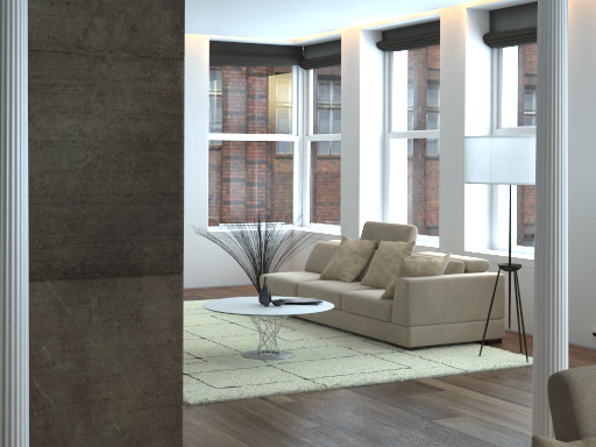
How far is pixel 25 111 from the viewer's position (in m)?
4.15

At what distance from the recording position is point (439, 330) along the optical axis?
845 cm

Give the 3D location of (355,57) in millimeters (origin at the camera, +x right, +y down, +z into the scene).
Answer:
(647, -1866, 11543)

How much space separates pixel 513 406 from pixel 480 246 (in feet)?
12.0

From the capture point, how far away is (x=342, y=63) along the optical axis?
11784 millimetres

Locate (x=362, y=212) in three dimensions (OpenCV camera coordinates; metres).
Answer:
(0.72, -0.13, 11.59)

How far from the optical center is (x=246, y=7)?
9.79 metres

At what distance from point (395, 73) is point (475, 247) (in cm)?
249

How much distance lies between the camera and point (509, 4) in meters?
9.57

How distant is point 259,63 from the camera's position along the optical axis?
503 inches

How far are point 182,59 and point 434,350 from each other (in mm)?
4301

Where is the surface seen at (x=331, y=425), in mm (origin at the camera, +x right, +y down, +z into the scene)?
(189, 1164, 6058)

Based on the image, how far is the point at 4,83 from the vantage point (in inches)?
161

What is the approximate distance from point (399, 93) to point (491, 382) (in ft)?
16.1

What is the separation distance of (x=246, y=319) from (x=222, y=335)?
3.09ft

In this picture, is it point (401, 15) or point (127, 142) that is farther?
point (401, 15)

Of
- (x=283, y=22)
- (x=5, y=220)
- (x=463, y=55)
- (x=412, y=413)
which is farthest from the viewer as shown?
(x=283, y=22)

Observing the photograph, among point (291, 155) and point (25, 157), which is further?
point (291, 155)

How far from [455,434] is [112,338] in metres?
2.20

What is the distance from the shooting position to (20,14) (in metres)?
4.11

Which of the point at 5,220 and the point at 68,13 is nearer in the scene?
the point at 5,220

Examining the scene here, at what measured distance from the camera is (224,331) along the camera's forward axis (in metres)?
9.17

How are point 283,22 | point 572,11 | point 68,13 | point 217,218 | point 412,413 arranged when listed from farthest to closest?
point 217,218
point 283,22
point 572,11
point 412,413
point 68,13
